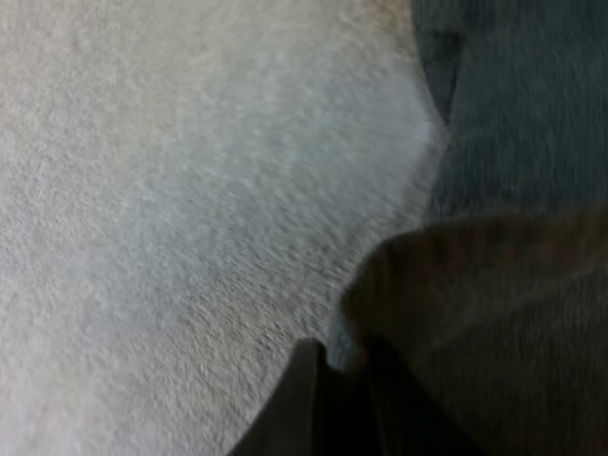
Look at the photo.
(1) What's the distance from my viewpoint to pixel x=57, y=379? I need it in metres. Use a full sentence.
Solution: In camera coordinates, pixel x=57, y=379 has a depth of 0.347 metres.
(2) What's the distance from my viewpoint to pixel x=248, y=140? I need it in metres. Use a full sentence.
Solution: In camera coordinates, pixel x=248, y=140 has a depth of 0.325 metres.
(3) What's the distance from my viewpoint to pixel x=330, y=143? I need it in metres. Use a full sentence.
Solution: In camera coordinates, pixel x=330, y=143 has a depth of 0.314 metres.
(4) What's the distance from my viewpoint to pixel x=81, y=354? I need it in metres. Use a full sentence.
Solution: In camera coordinates, pixel x=81, y=354 has a depth of 0.344 metres.
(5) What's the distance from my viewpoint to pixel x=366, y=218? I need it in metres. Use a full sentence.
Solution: In camera coordinates, pixel x=366, y=218 has a depth of 0.308 metres.
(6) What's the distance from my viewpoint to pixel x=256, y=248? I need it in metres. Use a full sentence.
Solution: In camera coordinates, pixel x=256, y=248 has a depth of 0.322 metres.
